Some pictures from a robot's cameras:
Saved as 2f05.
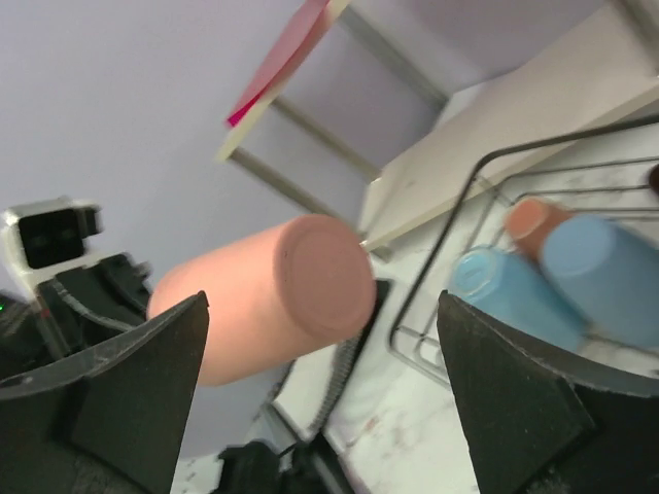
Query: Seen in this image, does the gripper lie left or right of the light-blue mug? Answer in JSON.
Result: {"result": "left"}
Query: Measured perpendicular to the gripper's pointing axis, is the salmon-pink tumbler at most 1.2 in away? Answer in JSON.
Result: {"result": true}
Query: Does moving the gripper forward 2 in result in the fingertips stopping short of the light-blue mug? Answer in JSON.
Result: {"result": true}
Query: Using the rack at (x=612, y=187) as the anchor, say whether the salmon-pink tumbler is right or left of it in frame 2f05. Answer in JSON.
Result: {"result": "left"}
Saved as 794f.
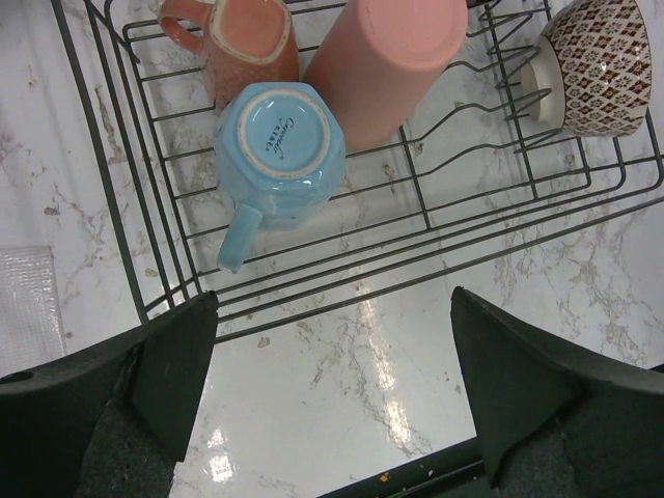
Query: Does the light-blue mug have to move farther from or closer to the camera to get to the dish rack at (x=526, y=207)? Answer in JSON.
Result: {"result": "farther"}
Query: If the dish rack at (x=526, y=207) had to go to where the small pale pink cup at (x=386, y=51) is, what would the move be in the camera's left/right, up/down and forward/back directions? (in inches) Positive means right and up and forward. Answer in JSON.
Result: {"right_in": -6, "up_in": 2, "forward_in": -7}
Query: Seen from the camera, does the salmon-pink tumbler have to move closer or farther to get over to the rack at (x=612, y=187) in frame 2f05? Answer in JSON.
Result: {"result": "farther"}
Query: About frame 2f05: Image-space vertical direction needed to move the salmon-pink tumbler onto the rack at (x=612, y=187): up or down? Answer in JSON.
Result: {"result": "up"}
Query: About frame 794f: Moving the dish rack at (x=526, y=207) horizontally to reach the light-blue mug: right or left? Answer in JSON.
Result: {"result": "left"}
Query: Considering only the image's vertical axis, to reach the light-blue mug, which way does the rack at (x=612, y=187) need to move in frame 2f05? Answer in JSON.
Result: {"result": "down"}
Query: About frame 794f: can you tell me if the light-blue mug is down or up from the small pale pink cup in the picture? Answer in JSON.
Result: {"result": "down"}
